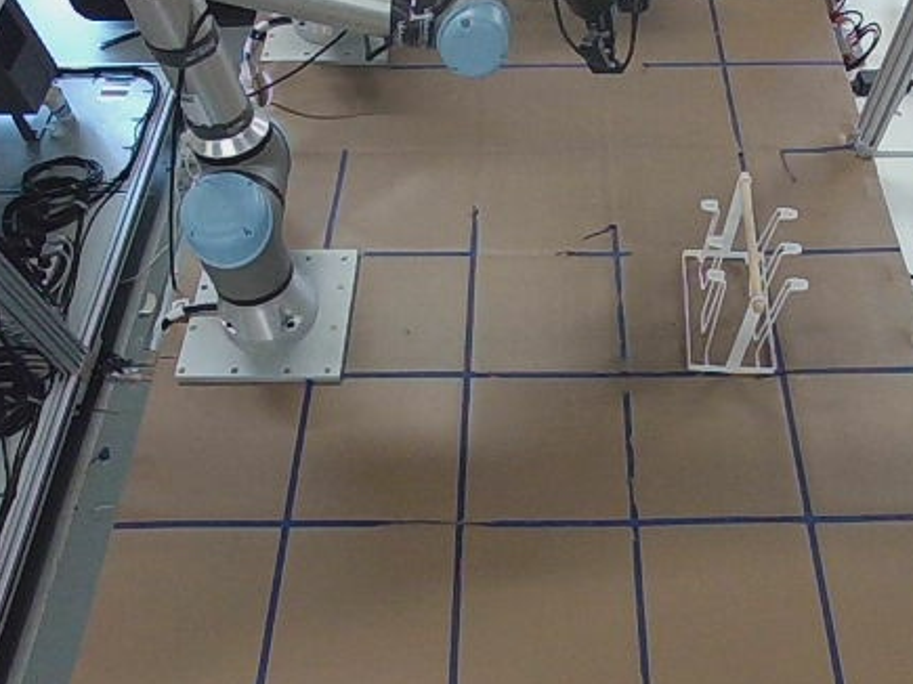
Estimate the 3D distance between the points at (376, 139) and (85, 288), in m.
1.15
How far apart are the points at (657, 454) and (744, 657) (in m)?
0.30
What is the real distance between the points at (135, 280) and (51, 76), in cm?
69.2
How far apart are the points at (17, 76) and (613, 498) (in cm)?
223.1
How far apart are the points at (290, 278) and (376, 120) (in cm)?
47.6
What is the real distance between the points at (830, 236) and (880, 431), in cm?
37.3
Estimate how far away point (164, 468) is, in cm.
110.7
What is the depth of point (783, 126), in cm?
144.4
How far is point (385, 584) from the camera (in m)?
1.02
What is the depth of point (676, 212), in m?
1.34
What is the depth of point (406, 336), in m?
1.22
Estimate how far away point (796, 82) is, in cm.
150.3
